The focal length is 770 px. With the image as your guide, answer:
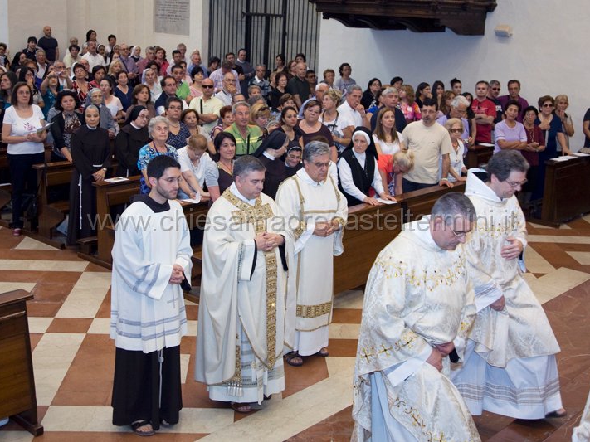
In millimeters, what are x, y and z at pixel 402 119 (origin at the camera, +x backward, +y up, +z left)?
(-9933, 1318, -1393)

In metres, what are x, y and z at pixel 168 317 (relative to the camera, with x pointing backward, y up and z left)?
(-4.69, -0.59, 0.77)

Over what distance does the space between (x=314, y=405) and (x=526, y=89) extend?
32.0 feet

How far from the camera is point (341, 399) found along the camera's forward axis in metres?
5.44

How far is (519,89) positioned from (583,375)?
848cm

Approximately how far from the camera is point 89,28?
1981 centimetres

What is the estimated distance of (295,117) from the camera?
788 cm

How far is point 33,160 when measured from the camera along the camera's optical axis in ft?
29.2

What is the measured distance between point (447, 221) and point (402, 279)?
0.36 m

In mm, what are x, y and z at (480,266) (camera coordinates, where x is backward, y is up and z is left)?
(-4650, -276, -1125)

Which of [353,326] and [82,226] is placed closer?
[353,326]

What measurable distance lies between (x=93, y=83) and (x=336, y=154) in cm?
518

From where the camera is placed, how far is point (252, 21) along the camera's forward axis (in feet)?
61.5

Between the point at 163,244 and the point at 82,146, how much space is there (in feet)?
12.8

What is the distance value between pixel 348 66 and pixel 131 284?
419 inches

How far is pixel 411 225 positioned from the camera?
4.12 metres

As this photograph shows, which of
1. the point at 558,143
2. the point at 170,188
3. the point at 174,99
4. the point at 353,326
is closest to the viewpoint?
the point at 170,188

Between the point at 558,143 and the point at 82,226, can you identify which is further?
the point at 558,143

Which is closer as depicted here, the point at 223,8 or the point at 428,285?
the point at 428,285

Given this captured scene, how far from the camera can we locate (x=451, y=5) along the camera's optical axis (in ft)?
43.1

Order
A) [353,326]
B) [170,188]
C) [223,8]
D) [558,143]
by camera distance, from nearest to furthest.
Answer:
[170,188]
[353,326]
[558,143]
[223,8]

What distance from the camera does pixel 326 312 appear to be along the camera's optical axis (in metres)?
6.08

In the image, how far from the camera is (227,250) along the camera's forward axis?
492cm
